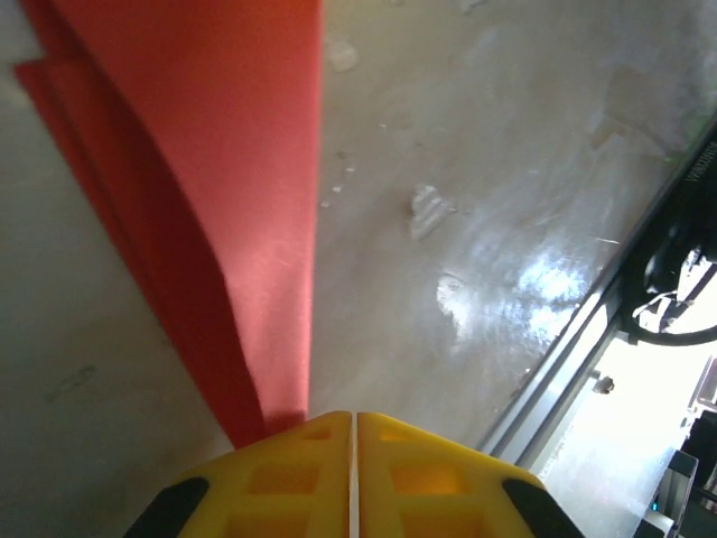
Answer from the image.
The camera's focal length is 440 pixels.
Let me know the depth of point column 681, row 155. [inches]

9.5

From the camera's point of view, is point column 472, row 336 or point column 121, row 335 farther away?

point column 472, row 336

Which lies at a shorter distance from the camera: point column 225, row 436 or point column 133, row 160?

point column 133, row 160

please estimate depth for point column 93, row 356
[inches]

2.6

For this image, determine the depth of point column 482, row 146. [inches]

4.5

Between point column 121, row 335 and point column 681, row 155, how far is it, in inches?

11.4

